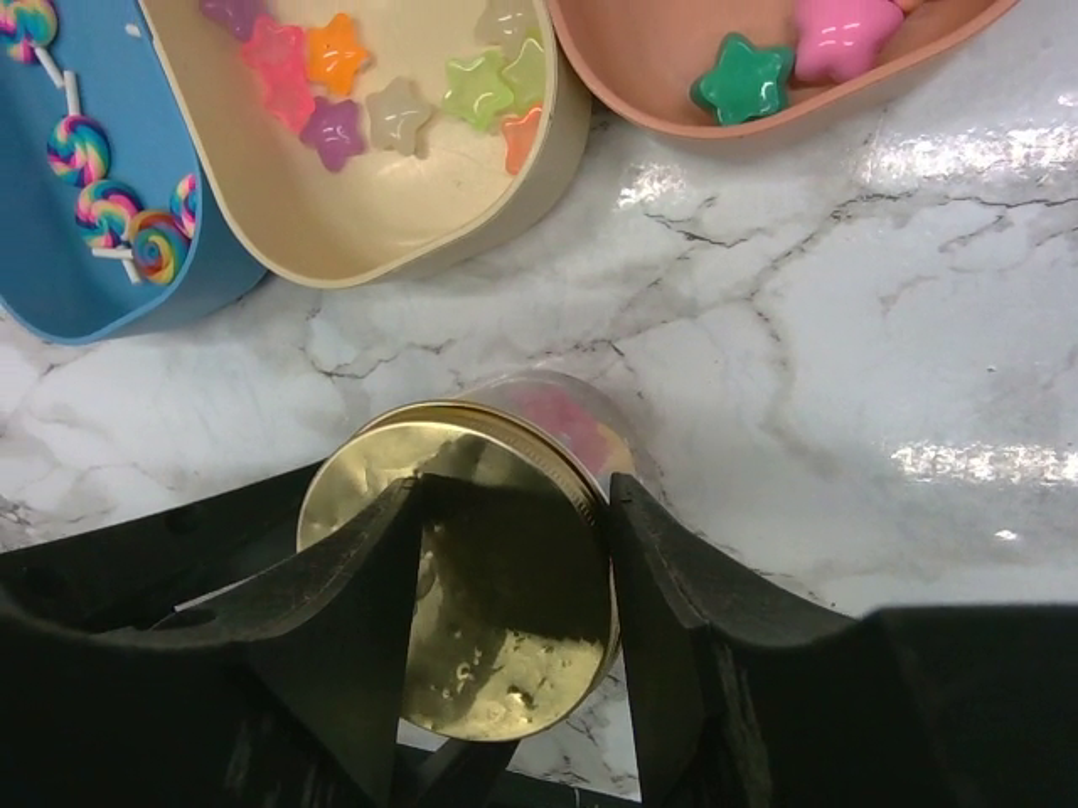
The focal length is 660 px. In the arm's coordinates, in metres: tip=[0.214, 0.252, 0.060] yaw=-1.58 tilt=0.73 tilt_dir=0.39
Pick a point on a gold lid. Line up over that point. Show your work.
Gold lid: at (514, 623)
Going straight down, the gripper lands at: (516, 494)
Gap right in the picture ≈ 0.001 m
Gap up in the picture ≈ -0.029 m
Picture right, in the arm's axes = (cos(yaw), sin(yaw)) = (cos(-1.58), sin(-1.58)) = (-0.009, -1.000)
Picture up, in the arm's axes = (-sin(yaw), cos(yaw)) = (1.000, -0.009)
Move = gap right · picture right + gap up · picture up = 0.001 · (-0.009, -1.000) + (-0.029) · (1.000, -0.009) = (-0.029, -0.001) m
Target = tip + move = (0.214, 0.252) + (-0.029, -0.001) = (0.185, 0.251) m
Length of the move = √((-0.029)² + (-0.001)²) = 0.029 m
Already lined up (within 0.02 m)? 0.029 ≥ 0.02, so no
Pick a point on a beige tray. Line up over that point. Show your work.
Beige tray: at (327, 231)
Going straight down, the gripper lands at: (516, 494)
Gap right in the picture ≈ -0.081 m
Gap up in the picture ≈ 0.061 m
Picture right, in the arm's axes = (cos(yaw), sin(yaw)) = (cos(-1.58), sin(-1.58)) = (-0.009, -1.000)
Picture up, in the arm's axes = (-sin(yaw), cos(yaw)) = (1.000, -0.009)
Move = gap right · picture right + gap up · picture up = -0.081 · (-0.009, -1.000) + 0.061 · (1.000, -0.009) = (0.062, 0.080) m
Target = tip + move = (0.214, 0.252) + (0.062, 0.080) = (0.276, 0.332) m
Length of the move = √(0.062² + 0.080²) = 0.101 m
Already lined up (within 0.02 m)? 0.101 ≥ 0.02, so no
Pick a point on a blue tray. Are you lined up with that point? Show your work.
Blue tray: at (69, 295)
Going straight down, the gripper lands at: (516, 494)
Gap right in the picture ≈ -0.184 m
Gap up in the picture ≈ 0.042 m
Picture right, in the arm's axes = (cos(yaw), sin(yaw)) = (cos(-1.58), sin(-1.58)) = (-0.009, -1.000)
Picture up, in the arm's axes = (-sin(yaw), cos(yaw)) = (1.000, -0.009)
Move = gap right · picture right + gap up · picture up = -0.184 · (-0.009, -1.000) + 0.042 · (1.000, -0.009) = (0.044, 0.184) m
Target = tip + move = (0.214, 0.252) + (0.044, 0.184) = (0.258, 0.436) m
Length of the move = √(0.044² + 0.184²) = 0.189 m
Lined up (within 0.02 m)? 0.189 ≥ 0.02, so no
